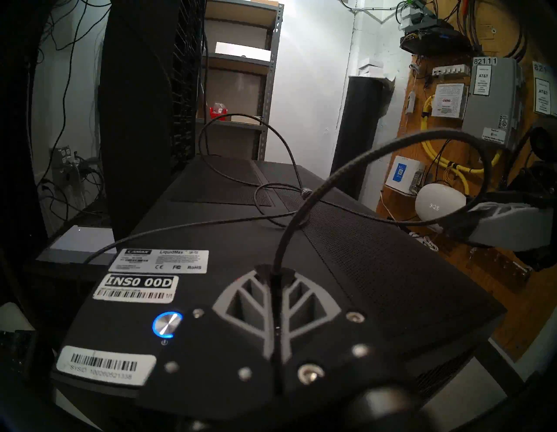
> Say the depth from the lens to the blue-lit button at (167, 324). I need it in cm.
10.7 centimeters
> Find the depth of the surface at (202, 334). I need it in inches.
2.8 inches
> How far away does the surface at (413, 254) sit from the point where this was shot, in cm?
22.0 centimeters
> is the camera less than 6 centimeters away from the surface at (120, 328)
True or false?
false
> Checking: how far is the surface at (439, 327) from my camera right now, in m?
0.126 meters
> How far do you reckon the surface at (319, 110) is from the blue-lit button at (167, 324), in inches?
71.6 inches
